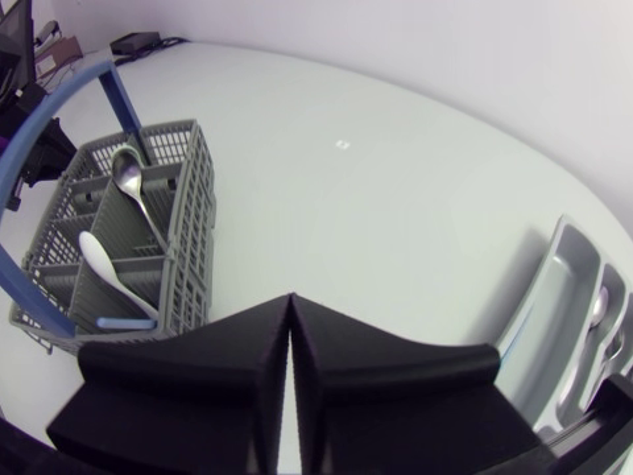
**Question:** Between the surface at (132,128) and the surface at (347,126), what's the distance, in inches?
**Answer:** about 12.9 inches

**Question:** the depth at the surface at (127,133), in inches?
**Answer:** about 10.3 inches

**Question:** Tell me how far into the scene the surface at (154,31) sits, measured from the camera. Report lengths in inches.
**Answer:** about 33.1 inches

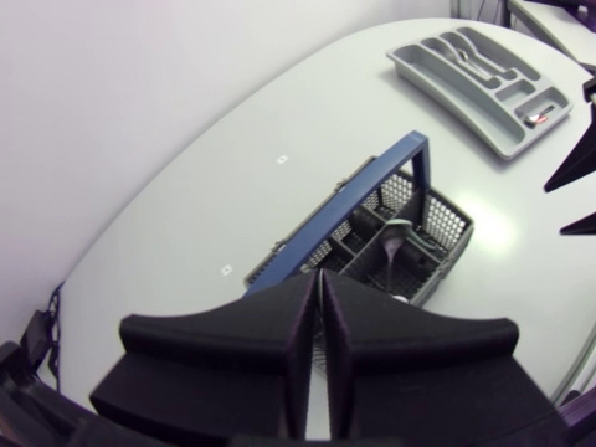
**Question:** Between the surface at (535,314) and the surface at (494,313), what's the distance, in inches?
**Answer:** about 2.7 inches

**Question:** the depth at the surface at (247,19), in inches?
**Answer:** about 21.6 inches

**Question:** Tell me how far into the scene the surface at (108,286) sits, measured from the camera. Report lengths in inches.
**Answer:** about 22.0 inches

